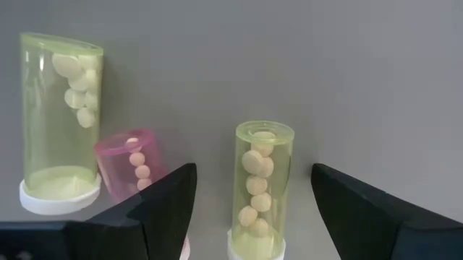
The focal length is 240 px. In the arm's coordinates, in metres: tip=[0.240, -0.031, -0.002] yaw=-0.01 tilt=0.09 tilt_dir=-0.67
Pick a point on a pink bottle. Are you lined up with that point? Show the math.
Pink bottle: pixel (132, 169)
Going straight down, the gripper lands at: (255, 172)
Error right in the image ≈ -0.052 m
Error up in the image ≈ 0.008 m
Image right, in the arm's axes = (cos(yaw), sin(yaw)) = (cos(-0.01), sin(-0.01)) = (1.000, -0.010)
Image up, in the arm's axes = (-sin(yaw), cos(yaw)) = (0.010, 1.000)
Move = error right · image right + error up · image up = -0.052 · (1.000, -0.010) + 0.008 · (0.010, 1.000) = (-0.052, 0.009) m
Goal = tip + move = (0.240, -0.031) + (-0.052, 0.009) = (0.188, -0.022) m
Distance to move = √((-0.052)² + 0.009²) = 0.053 m
Lined up (within 0.02 m)? 0.053 ≥ 0.02, so no
